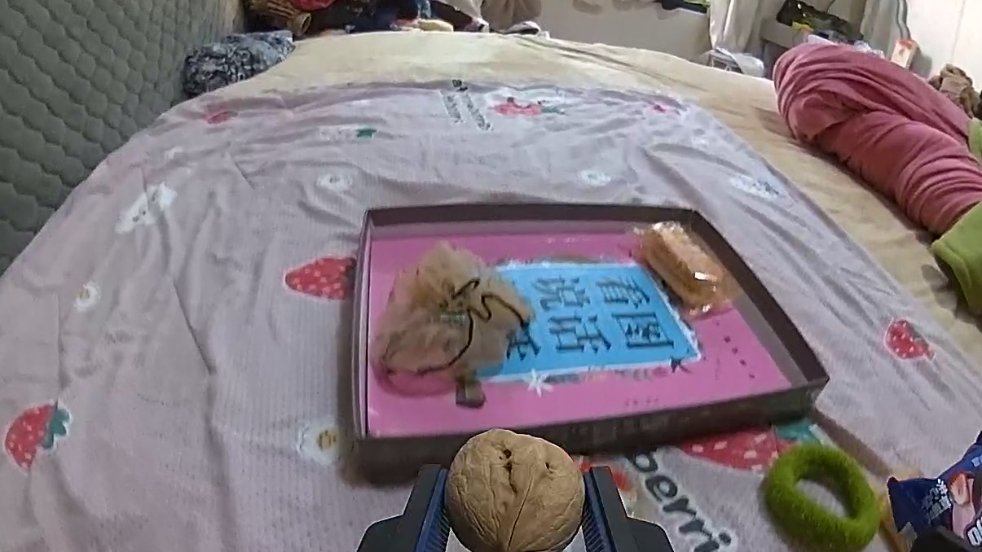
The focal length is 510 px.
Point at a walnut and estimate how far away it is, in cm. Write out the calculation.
Position in the image: (512, 488)
Opposite edges: (446, 484), (580, 517)
Span in the image = sqrt((580 - 446)^2 + (517 - 484)^2) = 138 px
Actual span: about 3.0 cm
Distance = focal length * actual span / span in the image = 510 * 3.0 / 138 = 11.1 cm
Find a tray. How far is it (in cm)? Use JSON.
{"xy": [752, 370], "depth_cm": 33.5}
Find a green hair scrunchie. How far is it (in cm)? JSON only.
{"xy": [834, 536], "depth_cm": 21.3}
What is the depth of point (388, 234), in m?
0.401
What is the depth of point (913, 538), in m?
0.120
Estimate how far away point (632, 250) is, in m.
0.432
